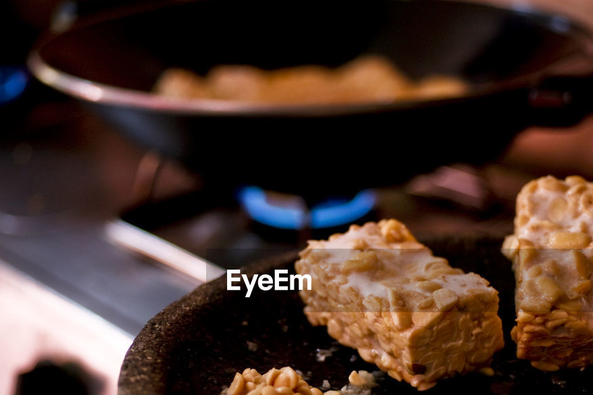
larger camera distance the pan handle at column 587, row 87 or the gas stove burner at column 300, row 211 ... gas stove burner
